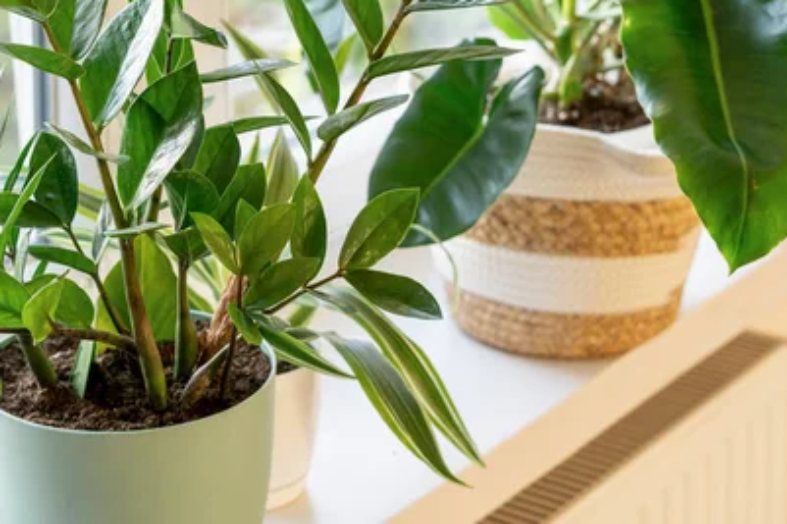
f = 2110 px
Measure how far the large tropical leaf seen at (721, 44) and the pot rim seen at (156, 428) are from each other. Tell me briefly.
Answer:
approx 0.44 m
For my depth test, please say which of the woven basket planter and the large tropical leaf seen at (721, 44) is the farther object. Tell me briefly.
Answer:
The woven basket planter, I'd say.
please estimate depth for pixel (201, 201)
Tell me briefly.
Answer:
Looks like 1.14 m.
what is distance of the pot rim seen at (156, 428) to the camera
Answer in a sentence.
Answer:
I'd say 1.11 m.
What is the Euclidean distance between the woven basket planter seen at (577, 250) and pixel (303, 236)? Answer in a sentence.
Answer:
The distance is about 0.47 m.
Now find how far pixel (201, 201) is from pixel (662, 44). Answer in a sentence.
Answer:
I get 0.33 m.
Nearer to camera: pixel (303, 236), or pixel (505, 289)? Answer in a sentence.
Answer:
The nearer one is pixel (303, 236).
